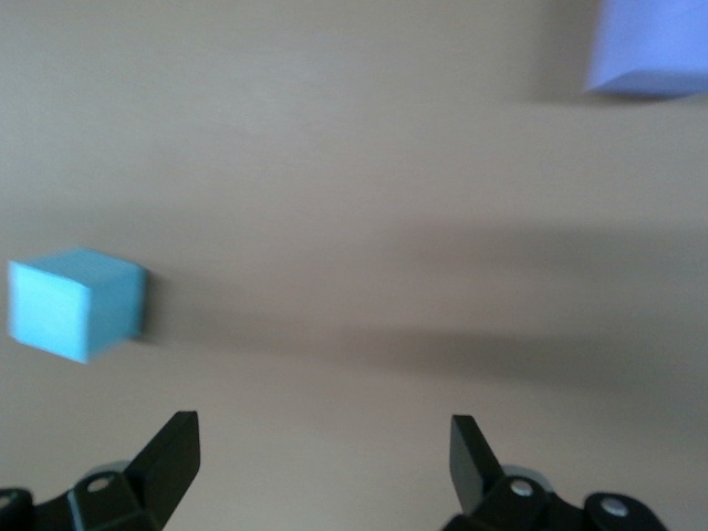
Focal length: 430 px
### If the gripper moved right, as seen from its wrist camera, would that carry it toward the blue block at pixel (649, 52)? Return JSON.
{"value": "yes"}

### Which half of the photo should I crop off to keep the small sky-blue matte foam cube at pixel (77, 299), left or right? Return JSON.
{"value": "right"}

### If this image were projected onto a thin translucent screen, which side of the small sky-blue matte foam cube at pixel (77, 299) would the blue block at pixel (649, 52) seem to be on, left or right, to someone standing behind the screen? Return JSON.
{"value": "left"}

